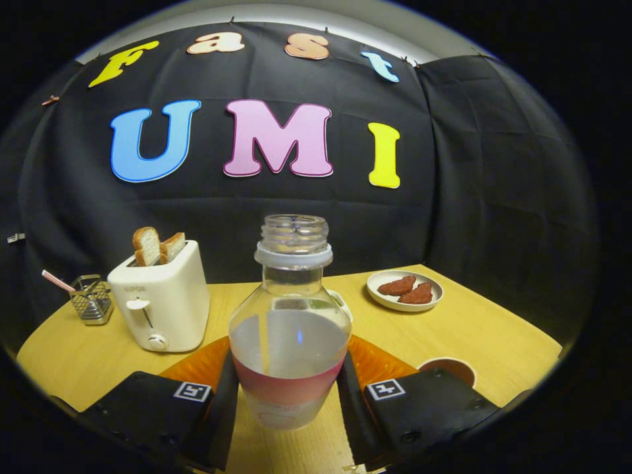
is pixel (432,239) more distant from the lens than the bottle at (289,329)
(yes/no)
yes
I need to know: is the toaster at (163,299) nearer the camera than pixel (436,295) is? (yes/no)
yes
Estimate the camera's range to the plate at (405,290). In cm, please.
Looks like 49.5 cm.
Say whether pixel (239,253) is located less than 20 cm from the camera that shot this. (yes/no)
no
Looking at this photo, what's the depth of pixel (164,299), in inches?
I'd say 8.5 in.
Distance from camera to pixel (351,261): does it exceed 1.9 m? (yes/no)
no
